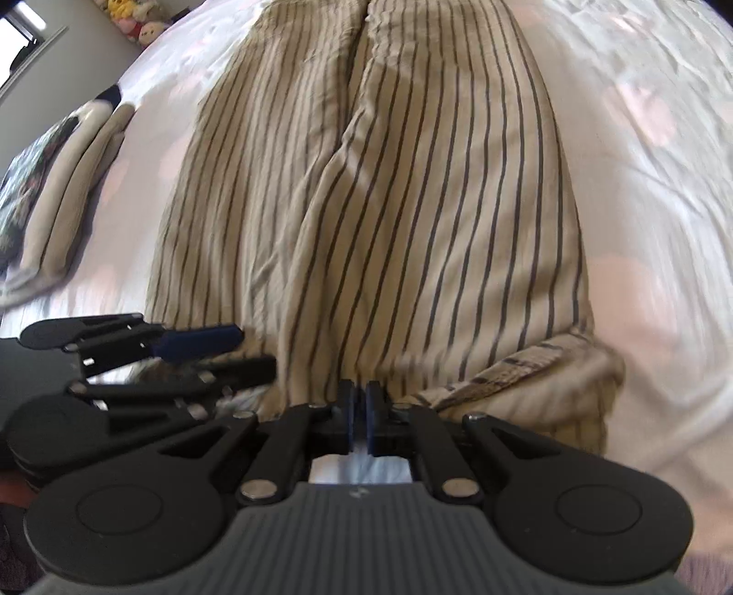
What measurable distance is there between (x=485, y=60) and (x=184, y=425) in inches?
11.98

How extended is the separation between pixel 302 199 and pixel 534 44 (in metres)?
0.257

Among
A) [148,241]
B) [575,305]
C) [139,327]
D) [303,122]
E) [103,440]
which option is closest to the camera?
[103,440]

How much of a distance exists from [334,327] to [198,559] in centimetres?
14.3

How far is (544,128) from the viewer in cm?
17.2

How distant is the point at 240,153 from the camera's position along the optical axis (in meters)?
0.251

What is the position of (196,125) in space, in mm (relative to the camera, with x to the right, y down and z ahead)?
(-163, -180, 274)

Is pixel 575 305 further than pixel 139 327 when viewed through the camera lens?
No

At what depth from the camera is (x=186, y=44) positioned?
18.86 inches

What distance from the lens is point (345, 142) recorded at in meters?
0.204

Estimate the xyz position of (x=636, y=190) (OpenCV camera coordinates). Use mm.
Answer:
(169, -73, 151)

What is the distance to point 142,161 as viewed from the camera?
331mm

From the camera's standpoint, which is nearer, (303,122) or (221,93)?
(303,122)

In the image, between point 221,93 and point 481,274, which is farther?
point 221,93

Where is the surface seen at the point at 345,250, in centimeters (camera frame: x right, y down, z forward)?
(-0.9, -3.1, 18.3)

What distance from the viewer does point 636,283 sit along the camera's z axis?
138 millimetres

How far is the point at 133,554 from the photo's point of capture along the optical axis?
0.108ft

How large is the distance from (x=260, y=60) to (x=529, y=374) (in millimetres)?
387

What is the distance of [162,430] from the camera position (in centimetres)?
10.3

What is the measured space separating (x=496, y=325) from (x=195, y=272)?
0.198 meters

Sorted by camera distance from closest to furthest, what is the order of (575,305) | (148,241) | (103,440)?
(103,440) → (575,305) → (148,241)

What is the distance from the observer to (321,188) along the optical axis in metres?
0.190

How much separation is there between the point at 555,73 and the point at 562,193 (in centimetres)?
13.9
